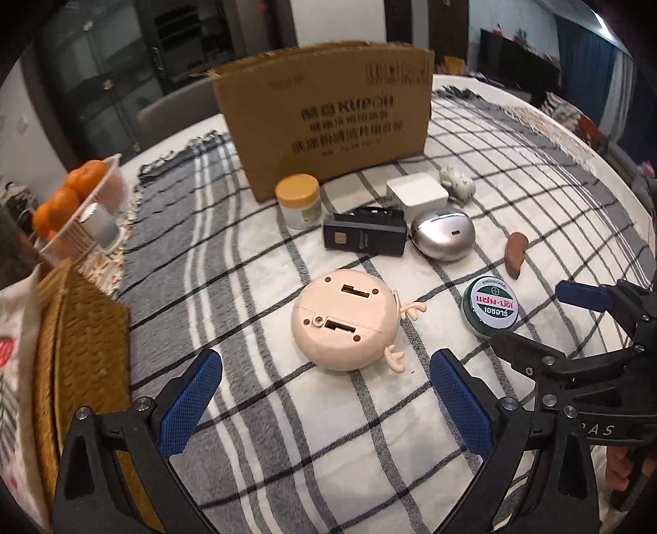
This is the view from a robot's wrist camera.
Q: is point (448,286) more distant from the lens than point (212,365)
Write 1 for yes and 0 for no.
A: 1
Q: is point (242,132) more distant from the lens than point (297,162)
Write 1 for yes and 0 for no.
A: 0
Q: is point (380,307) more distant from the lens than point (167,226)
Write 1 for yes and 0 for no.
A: 0
